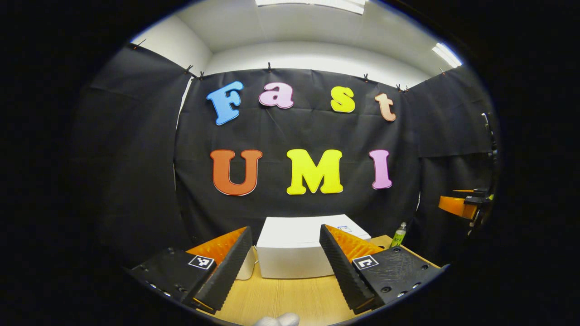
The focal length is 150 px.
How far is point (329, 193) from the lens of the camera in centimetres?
82.4

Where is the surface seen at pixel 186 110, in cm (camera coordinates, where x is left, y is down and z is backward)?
(69.0, -41.3, -73.1)

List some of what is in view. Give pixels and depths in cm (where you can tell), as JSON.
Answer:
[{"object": "light wooden table", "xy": [281, 296]}, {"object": "green plastic bottle", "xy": [398, 234], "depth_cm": 47.7}, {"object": "small white appliance", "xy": [247, 267], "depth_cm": 42.0}, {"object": "boxy white microwave oven", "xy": [295, 246], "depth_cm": 38.1}]

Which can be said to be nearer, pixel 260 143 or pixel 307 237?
pixel 307 237

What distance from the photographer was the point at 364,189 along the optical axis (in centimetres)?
81.2

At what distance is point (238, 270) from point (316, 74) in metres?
1.20

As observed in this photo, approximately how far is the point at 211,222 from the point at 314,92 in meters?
1.17

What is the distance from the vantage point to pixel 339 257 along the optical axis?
8.0cm

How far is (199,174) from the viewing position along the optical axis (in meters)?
0.73

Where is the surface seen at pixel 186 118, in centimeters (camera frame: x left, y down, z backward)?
(67.5, -34.0, -72.4)

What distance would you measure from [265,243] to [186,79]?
4.067ft

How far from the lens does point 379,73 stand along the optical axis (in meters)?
0.94

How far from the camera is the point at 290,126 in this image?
83.6cm

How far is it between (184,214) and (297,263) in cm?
75.0

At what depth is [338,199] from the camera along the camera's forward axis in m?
0.82

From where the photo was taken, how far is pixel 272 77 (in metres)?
0.84

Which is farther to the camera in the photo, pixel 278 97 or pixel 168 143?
pixel 278 97

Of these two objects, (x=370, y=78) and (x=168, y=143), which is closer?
(x=168, y=143)
